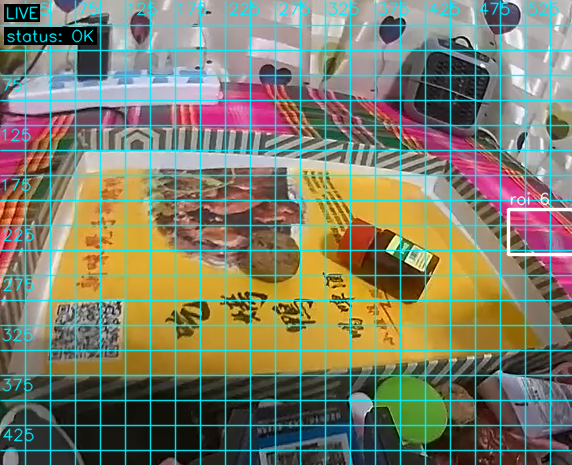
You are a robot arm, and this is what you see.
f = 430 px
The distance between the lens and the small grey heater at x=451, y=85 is 55.5 centimetres.
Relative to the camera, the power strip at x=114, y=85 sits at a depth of 44.5 centimetres.
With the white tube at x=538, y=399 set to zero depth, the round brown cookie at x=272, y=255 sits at 6.3 centimetres.
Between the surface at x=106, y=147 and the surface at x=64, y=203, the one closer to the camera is the surface at x=64, y=203.
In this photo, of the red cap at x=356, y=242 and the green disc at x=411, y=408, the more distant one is the red cap.
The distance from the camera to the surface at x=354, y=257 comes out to 24.9 centimetres.
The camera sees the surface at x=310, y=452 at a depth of 12.1 centimetres.
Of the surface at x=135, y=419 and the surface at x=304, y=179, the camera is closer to the surface at x=135, y=419.
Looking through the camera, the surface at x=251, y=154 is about 34.9 centimetres away.
